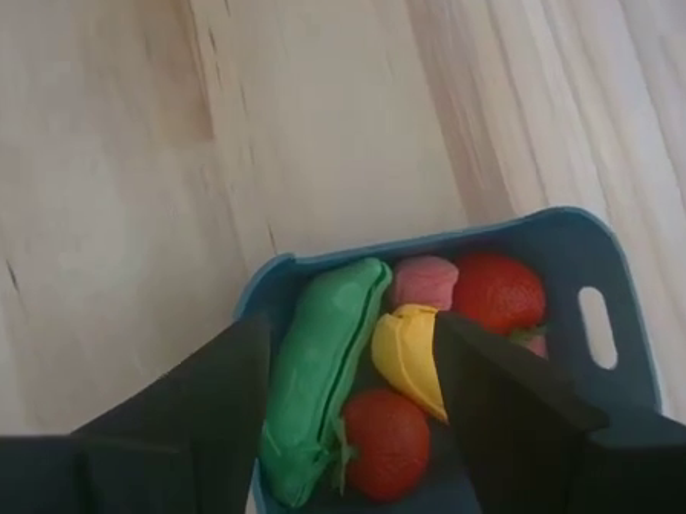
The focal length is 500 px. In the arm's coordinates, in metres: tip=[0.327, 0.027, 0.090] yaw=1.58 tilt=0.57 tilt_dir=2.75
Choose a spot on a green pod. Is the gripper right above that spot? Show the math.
Green pod: pixel (337, 308)
Going straight down, the gripper lands at: (291, 325)
Offset right in the picture ~ 0.016 m
Offset up in the picture ~ 0.006 m
Picture right, in the arm's axes = (cos(yaw), sin(yaw)) = (cos(1.58), sin(1.58)) = (-0.009, 1.000)
Picture up, in the arm's axes = (-sin(yaw), cos(yaw)) = (-1.000, -0.009)
Move = offset right * picture right + offset up * picture up = 0.016 * (-0.009, 1.000) + 0.006 * (-1.000, -0.009) = (-0.006, 0.016) m
Goal = tip + move = (0.327, 0.027) + (-0.006, 0.016) = (0.321, 0.043) m
Distance to move = sqrt((-0.006)**2 + 0.016**2) = 0.017 m
Lined up (within 0.02 m)? 0.017 < 0.02, so yes
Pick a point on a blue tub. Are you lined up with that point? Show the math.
Blue tub: pixel (558, 239)
Going straight down, the gripper lands at: (291, 325)
Offset right in the picture ~ 0.106 m
Offset up in the picture ~ 0.034 m
Picture right, in the arm's axes = (cos(yaw), sin(yaw)) = (cos(1.58), sin(1.58)) = (-0.009, 1.000)
Picture up, in the arm's axes = (-sin(yaw), cos(yaw)) = (-1.000, -0.009)
Move = offset right * picture right + offset up * picture up = 0.106 * (-0.009, 1.000) + 0.034 * (-1.000, -0.009) = (-0.035, 0.106) m
Goal = tip + move = (0.327, 0.027) + (-0.035, 0.106) = (0.292, 0.133) m
Distance to move = sqrt((-0.035)**2 + 0.106**2) = 0.112 m
Lined up (within 0.02 m)? 0.112 >= 0.02, so no
